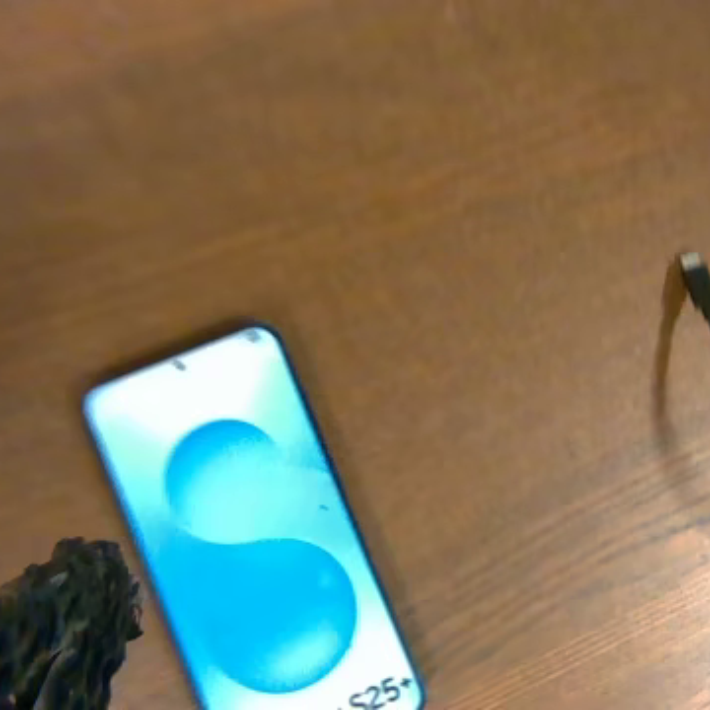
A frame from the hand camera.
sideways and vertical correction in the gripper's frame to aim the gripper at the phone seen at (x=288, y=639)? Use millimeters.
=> Aligning the claw with the phone seen at (x=288, y=639) in the end effector's frame takes 56 mm to the left and 124 mm down.
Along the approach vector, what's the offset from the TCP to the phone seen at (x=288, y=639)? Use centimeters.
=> About 9.3 cm along the axis.
